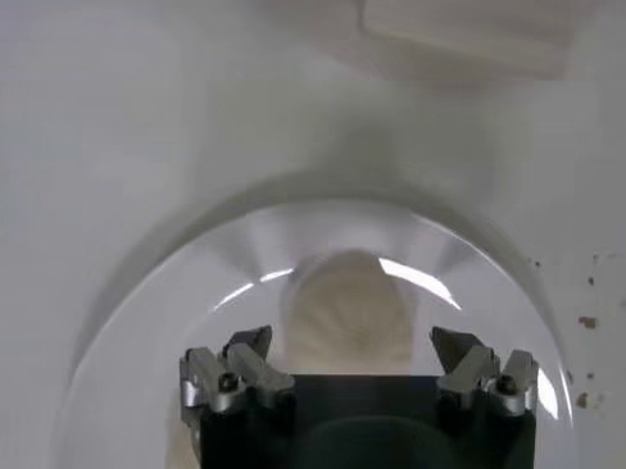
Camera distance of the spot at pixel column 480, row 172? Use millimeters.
282 mm
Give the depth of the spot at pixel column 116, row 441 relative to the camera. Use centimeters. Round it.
24 cm
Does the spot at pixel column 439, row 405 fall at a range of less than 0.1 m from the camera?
nope
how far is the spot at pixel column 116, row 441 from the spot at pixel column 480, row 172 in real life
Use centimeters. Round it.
28 cm
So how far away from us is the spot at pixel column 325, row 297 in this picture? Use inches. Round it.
10 in
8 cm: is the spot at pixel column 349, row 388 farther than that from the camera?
yep
